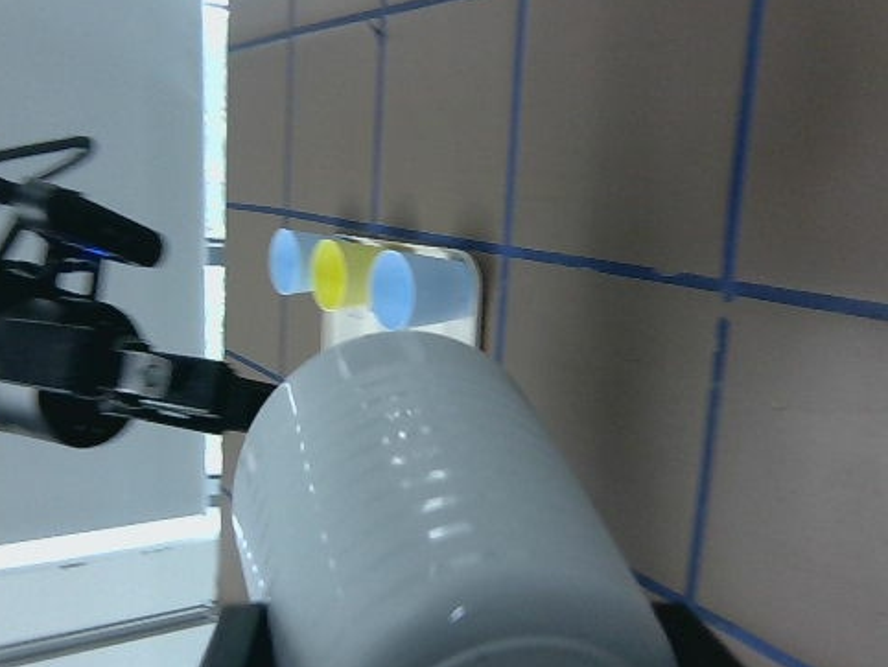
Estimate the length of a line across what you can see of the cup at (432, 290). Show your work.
True size ≈ 10.0 cm
Endpoints: (371, 290), (472, 290)
Apparent size = 472 − 371 = 101 px
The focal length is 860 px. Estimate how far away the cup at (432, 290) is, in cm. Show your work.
Depth = focal length × true size / apparent size = 860 × 10.0 / 101 = 85.1 cm
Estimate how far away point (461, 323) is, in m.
0.85
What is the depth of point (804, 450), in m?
0.55
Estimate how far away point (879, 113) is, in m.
0.50
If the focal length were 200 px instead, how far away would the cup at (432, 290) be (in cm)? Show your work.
Depth = focal length × true size / apparent size = 200 × 10.0 / 101 = 19.8 cm
